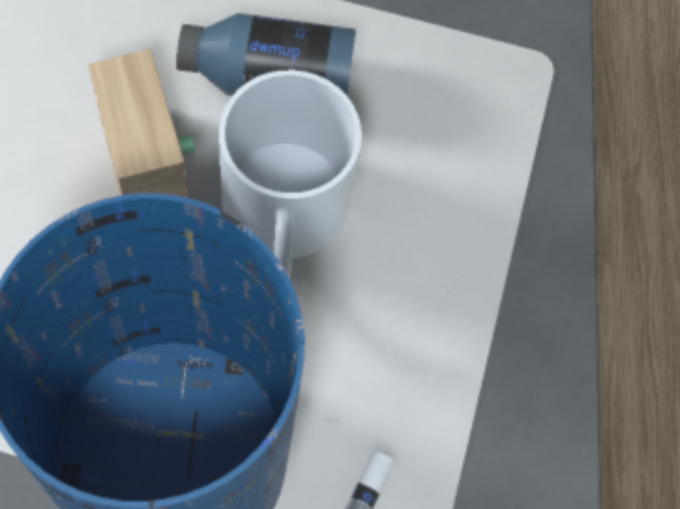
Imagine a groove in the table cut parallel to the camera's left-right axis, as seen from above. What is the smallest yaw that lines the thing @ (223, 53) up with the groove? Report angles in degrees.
~7°
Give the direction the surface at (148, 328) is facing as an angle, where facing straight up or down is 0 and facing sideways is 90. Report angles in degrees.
~90°
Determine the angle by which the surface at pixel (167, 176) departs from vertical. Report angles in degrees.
~0°
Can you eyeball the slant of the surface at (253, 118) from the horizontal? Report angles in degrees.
~90°
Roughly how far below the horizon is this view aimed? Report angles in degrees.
~69°
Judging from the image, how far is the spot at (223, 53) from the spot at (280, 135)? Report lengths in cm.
~6.3 centimeters
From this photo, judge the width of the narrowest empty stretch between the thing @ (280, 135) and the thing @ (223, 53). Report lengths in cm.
~1.7 centimeters
